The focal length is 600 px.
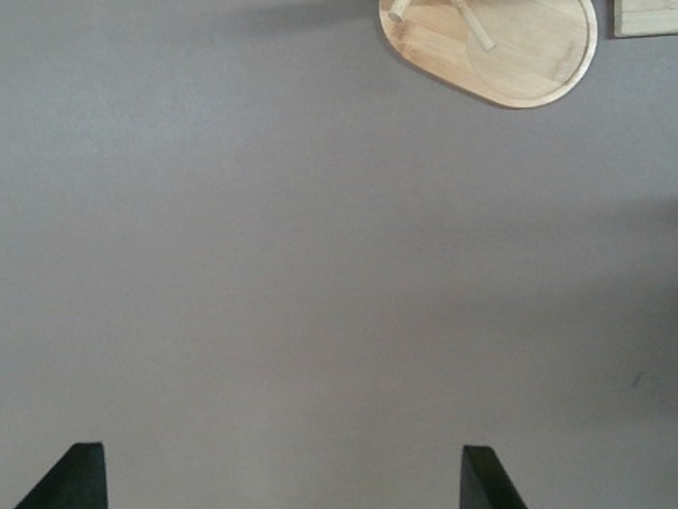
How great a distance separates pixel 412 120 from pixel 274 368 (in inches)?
11.90

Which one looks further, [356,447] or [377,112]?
[356,447]

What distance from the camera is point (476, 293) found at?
64.6 centimetres

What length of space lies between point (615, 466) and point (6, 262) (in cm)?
70.8

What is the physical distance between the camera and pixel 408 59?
1.964 feet

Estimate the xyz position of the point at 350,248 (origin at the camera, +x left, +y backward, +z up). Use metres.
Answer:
(-0.012, -0.638, 0.007)

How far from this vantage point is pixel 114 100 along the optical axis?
613 millimetres

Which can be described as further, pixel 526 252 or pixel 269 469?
pixel 269 469

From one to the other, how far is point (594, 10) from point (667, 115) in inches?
5.12

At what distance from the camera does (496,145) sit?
620 millimetres

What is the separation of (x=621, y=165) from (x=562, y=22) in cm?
15.6

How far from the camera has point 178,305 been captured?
2.131 feet

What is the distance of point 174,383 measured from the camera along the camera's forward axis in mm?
665

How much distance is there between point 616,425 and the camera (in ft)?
2.201

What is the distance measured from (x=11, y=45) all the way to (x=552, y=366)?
66.2 centimetres

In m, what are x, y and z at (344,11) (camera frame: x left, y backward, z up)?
(-0.005, -0.597, 0.241)

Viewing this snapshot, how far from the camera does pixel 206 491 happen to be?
68.7 centimetres

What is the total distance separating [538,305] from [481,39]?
291mm

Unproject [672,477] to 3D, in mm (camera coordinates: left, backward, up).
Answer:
(-373, -681, -249)

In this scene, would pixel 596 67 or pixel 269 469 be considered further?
pixel 269 469

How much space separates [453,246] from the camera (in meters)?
0.638
